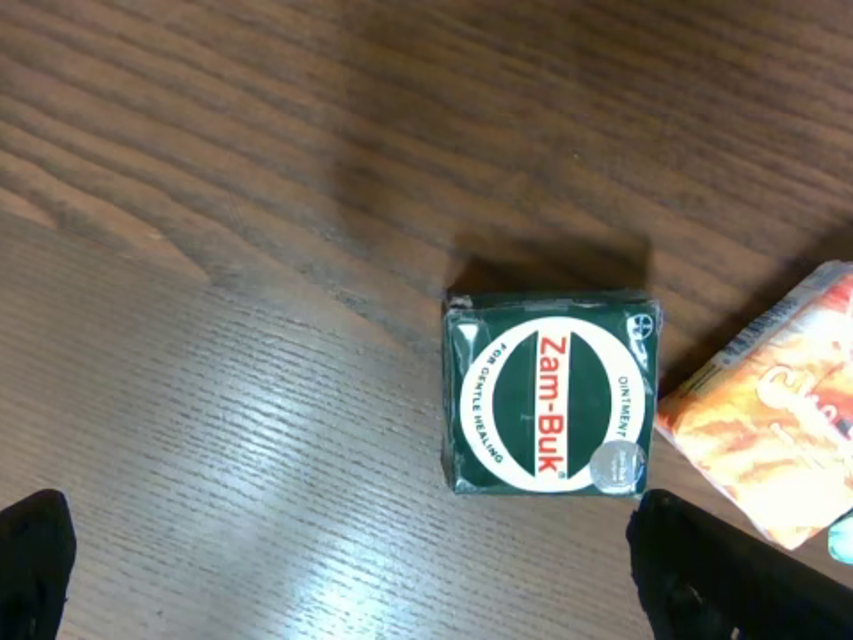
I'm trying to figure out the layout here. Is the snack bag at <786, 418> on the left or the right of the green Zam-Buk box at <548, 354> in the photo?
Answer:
right
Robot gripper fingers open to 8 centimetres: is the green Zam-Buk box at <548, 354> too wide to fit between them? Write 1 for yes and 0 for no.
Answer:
0
